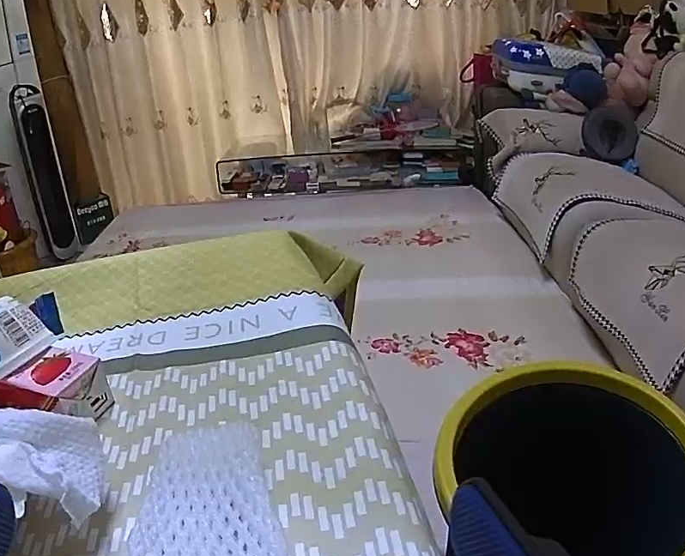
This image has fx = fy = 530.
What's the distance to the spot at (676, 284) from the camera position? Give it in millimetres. Somewhere near 974 mm.
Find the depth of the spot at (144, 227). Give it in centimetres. The camera is 235.0 cm from the spot at (144, 227).
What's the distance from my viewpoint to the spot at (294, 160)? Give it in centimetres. Roughly 269.5 cm.
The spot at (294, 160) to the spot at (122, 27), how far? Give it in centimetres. Just about 122.0 cm.
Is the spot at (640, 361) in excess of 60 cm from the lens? Yep.
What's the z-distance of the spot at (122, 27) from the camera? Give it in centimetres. Maybe 250.1 cm.
